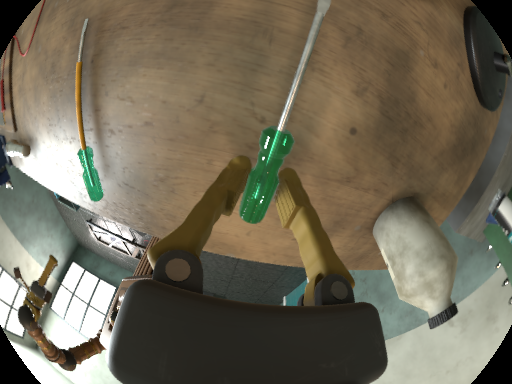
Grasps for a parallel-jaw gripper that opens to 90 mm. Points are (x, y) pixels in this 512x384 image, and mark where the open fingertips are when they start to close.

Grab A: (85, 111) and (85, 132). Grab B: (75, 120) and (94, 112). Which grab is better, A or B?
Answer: B

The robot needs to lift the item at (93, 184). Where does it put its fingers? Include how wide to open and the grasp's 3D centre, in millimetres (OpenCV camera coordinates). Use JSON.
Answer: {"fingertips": [[73, 108], [100, 146]], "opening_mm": 72, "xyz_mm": [-206, -79, 127]}

